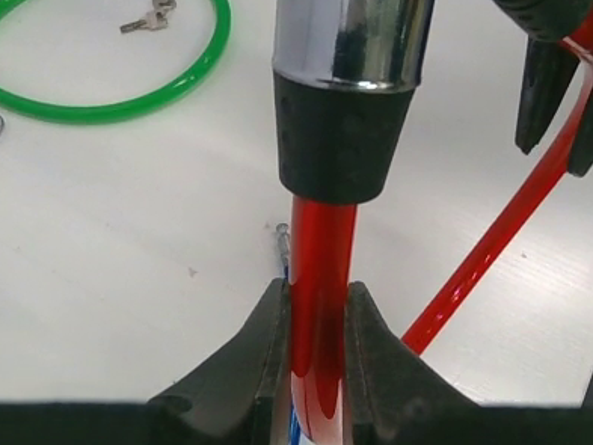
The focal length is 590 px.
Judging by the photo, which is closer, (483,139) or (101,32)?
(483,139)

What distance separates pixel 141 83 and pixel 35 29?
117 millimetres

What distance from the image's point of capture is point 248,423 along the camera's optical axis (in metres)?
0.065

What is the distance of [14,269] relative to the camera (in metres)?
0.426

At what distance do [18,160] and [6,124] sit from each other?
0.038m

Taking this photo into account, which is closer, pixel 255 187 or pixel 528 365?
pixel 528 365

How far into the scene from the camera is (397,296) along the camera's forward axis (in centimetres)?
39.4

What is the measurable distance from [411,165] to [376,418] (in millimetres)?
379

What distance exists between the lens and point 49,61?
50.0 centimetres

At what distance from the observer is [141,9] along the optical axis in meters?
0.515

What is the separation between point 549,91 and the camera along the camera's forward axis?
168 mm

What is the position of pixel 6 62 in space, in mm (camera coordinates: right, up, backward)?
(-243, 134, -502)

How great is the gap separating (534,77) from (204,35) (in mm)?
383

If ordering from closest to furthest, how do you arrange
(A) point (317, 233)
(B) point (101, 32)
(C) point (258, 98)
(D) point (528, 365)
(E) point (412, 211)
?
(A) point (317, 233)
(D) point (528, 365)
(E) point (412, 211)
(C) point (258, 98)
(B) point (101, 32)

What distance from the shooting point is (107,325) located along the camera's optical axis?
1.323ft

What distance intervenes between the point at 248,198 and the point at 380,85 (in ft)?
1.149

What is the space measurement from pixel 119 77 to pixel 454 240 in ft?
0.977

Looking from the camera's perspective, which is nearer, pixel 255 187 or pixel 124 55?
pixel 255 187

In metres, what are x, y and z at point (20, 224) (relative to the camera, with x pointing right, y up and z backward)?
(-0.202, -0.001, -0.440)

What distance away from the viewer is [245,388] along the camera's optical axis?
82mm

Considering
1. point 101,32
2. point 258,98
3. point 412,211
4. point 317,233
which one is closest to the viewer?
point 317,233

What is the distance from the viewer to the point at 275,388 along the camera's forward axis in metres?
0.086

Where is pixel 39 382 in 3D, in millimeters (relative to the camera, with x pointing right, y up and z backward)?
(-167, -104, -392)
